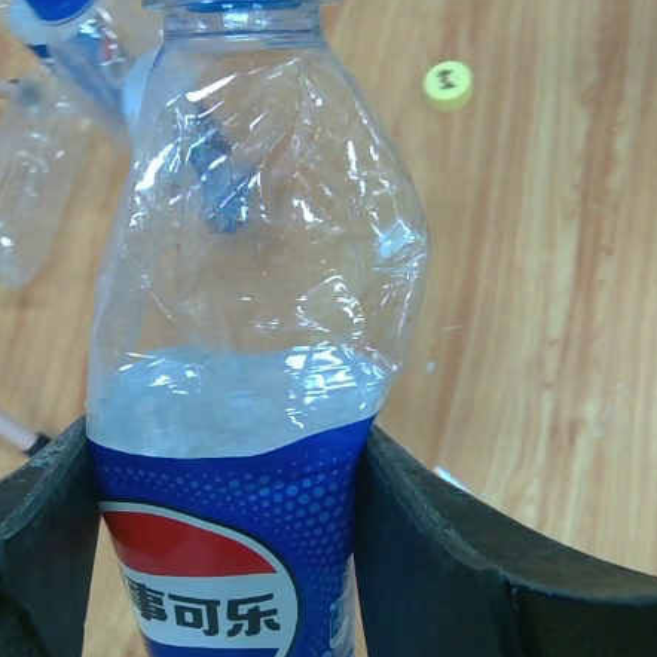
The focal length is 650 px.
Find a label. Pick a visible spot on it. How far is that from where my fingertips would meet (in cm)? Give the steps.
Where the fingertips would meet: pixel (230, 432), depth: about 14.9 cm
Label: pixel (231, 525), depth: about 11.8 cm
Forward = object depth - fingertip depth = 11.8 - 14.9 = -3.1 cm
Right of the fingertips: about 0.0 cm
Down from the fingertips: about 1.4 cm
Total distance = sqrt(forward^2 + right^2 + down^2) = sqrt((-3.1)^2 + 0.0^2 + 1.4^2) = 3.4 cm
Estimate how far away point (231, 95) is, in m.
0.10
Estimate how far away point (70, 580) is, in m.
0.11
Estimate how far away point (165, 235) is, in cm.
10.8
